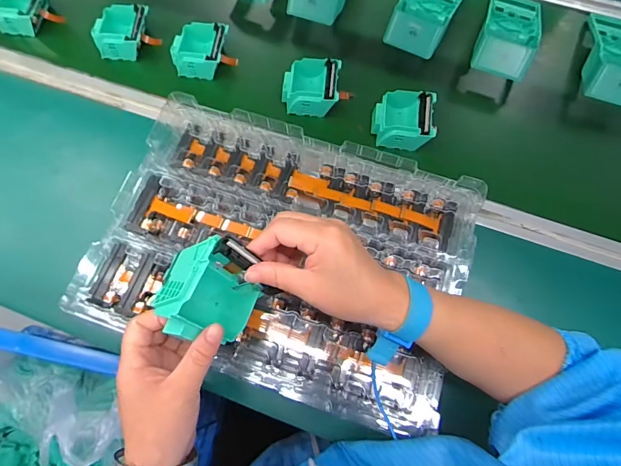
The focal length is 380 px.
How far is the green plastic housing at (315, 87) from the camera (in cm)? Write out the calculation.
Endpoints: (281, 93), (338, 93)
Actual size ≈ 8.4 cm
Size in pixels = 338 - 281 = 57 px
Distance from the camera = focal length × actual size / size in pixels = 380 × 8.4 / 57 = 56.0 cm
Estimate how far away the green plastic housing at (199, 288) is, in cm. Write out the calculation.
Endpoints: (220, 236), (167, 334)
Actual size ≈ 9.4 cm
Size in pixels = √((220 - 167)² + (334 - 236)²) = 111 px
Distance from the camera = focal length × actual size / size in pixels = 380 × 9.4 / 111 = 32.2 cm
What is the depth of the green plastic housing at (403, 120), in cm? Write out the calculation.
Endpoints: (370, 128), (437, 128)
Actual size ≈ 9.3 cm
Size in pixels = 437 - 370 = 67 px
Distance from the camera = focal length × actual size / size in pixels = 380 × 9.3 / 67 = 52.7 cm
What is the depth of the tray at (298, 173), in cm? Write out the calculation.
Endpoints: (59, 302), (440, 417)
Actual size ≈ 43.2 cm
Size in pixels = √((440 - 59)² + (417 - 302)²) = 398 px
Distance from the camera = focal length × actual size / size in pixels = 380 × 43.2 / 398 = 41.2 cm
